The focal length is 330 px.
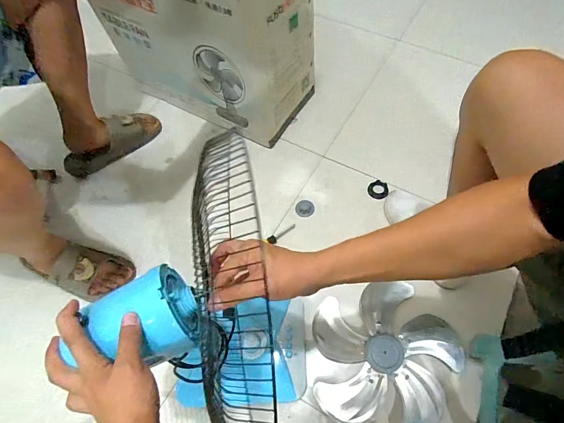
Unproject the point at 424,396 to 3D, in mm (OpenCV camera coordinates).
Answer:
(301, 390, 663)

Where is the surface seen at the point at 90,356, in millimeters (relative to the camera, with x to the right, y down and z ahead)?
(-193, 148, 354)

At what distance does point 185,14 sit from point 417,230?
2.372 feet

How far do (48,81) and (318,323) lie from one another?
35.09 inches

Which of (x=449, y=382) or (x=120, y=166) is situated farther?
(x=120, y=166)

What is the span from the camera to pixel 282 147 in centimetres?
102.4

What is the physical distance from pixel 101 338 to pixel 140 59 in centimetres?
92.2

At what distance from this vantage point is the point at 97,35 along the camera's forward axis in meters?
1.22

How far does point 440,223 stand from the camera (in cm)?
34.9

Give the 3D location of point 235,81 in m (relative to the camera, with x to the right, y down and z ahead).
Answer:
(-0.115, -0.329, 0.881)

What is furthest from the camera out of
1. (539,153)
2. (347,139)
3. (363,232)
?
(347,139)

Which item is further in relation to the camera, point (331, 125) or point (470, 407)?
point (331, 125)

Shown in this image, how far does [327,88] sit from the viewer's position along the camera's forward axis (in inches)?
43.53

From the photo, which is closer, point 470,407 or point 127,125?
point 470,407

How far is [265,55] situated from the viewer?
0.85 metres

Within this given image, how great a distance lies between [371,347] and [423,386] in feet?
0.42

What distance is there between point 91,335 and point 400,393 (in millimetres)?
601

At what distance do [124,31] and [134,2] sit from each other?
16.7cm

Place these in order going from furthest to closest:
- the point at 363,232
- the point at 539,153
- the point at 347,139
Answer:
the point at 347,139
the point at 363,232
the point at 539,153

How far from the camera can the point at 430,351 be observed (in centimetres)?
69.2

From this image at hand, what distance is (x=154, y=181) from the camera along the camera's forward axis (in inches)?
42.31

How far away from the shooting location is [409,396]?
671mm

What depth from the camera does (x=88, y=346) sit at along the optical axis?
0.36 m
